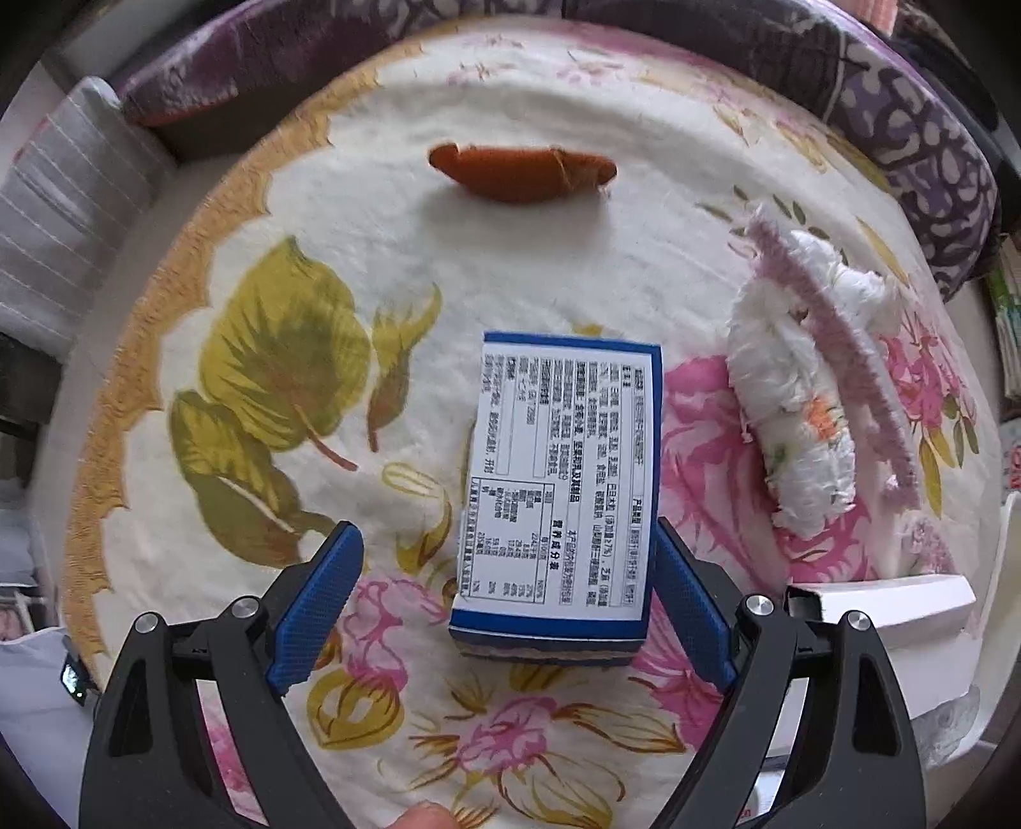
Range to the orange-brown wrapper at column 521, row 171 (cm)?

13.7 cm, roughly.

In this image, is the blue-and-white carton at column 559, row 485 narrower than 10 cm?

Yes.

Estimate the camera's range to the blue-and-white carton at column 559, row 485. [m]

Somewhere near 0.107 m.

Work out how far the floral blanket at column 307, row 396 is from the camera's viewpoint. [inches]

Roughly 5.5 in from the viewpoint.

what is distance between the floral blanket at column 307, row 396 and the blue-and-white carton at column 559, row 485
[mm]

100 mm

